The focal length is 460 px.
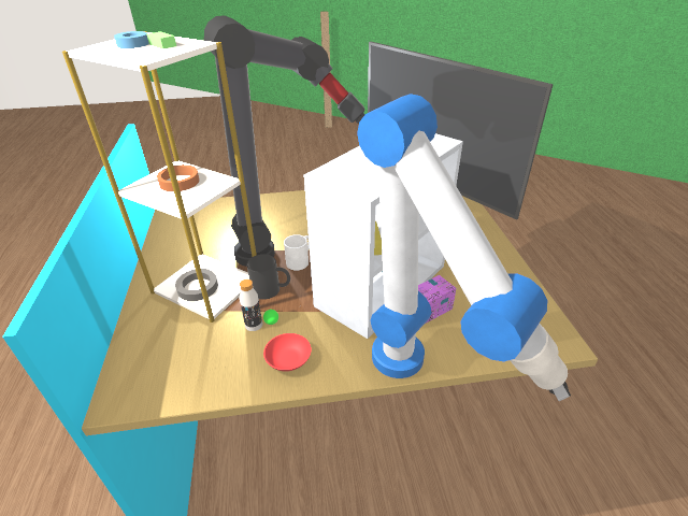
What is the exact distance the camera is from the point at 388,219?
0.84 meters

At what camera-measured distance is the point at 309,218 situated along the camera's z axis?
1.06m

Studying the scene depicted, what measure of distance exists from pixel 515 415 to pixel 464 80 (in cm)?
142.6

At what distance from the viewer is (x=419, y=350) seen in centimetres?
106.6

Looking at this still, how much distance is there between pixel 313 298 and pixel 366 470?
0.93 metres

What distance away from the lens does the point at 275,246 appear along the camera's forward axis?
145.9 centimetres

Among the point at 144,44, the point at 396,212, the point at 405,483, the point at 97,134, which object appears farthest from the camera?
the point at 405,483

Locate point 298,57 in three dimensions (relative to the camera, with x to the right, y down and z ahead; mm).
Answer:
(-120, -525, 1197)

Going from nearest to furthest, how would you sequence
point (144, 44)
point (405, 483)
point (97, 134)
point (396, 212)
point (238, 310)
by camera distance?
point (396, 212) → point (144, 44) → point (97, 134) → point (238, 310) → point (405, 483)

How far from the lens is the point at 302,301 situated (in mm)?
1254

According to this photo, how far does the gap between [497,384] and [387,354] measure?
124.8cm

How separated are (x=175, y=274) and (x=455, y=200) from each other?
92.6 centimetres

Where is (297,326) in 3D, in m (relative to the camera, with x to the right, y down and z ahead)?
(-0.121, 0.177, 1.182)

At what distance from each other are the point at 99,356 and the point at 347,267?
24.53 inches

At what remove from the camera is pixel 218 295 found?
1.26 meters

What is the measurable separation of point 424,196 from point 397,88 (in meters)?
0.82

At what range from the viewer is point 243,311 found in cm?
113.3

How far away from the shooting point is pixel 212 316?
1.19m

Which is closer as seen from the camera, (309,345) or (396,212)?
(396,212)

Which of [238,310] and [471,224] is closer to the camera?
[471,224]

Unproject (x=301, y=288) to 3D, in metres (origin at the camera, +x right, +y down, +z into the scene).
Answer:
(-0.121, 0.087, 1.296)

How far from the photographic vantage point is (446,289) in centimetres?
117.2
